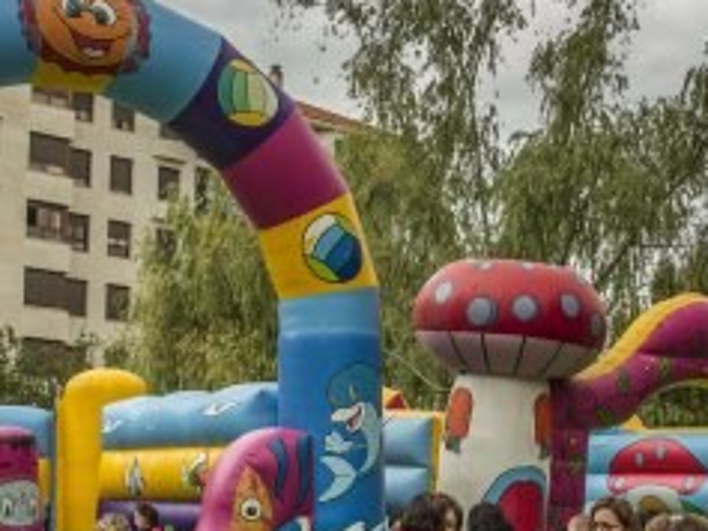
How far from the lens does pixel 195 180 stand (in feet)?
173

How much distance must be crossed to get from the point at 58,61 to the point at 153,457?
5.50 metres

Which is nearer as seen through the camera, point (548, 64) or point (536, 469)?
point (536, 469)

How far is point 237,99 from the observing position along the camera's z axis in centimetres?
1176

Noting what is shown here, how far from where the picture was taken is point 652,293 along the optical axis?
85.2 feet

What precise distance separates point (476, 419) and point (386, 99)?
13.4 metres

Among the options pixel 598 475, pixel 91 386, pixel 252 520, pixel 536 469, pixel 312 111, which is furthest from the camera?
pixel 312 111

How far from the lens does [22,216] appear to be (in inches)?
1910

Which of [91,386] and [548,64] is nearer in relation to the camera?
[91,386]

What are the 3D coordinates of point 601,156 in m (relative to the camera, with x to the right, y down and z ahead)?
(3.83, -1.68, 25.51)

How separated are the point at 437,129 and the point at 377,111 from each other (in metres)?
1.03

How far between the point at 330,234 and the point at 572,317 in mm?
2757

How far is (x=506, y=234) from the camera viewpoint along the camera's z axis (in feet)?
84.5

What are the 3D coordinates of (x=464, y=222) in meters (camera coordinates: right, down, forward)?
(1.76, -0.69, 26.39)

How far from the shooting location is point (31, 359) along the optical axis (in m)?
40.8

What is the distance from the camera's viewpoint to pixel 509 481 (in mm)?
13890

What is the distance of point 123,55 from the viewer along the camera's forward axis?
11267 millimetres

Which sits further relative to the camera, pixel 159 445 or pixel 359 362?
pixel 159 445

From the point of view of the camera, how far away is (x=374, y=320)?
1225 centimetres

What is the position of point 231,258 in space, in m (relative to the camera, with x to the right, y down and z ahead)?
(-2.03, -0.11, 27.88)

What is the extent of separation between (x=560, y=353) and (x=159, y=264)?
53.6 ft

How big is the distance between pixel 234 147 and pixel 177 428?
14.2 feet

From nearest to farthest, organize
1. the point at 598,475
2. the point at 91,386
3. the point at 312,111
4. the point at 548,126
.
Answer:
the point at 91,386, the point at 598,475, the point at 548,126, the point at 312,111
